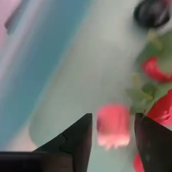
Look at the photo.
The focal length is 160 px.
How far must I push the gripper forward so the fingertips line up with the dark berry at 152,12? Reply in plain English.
That'd be 3.3 centimetres.
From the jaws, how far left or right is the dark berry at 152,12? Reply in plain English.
From here, 2.8 centimetres to the right.
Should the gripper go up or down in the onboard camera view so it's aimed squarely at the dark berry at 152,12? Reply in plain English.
Move up in the image.
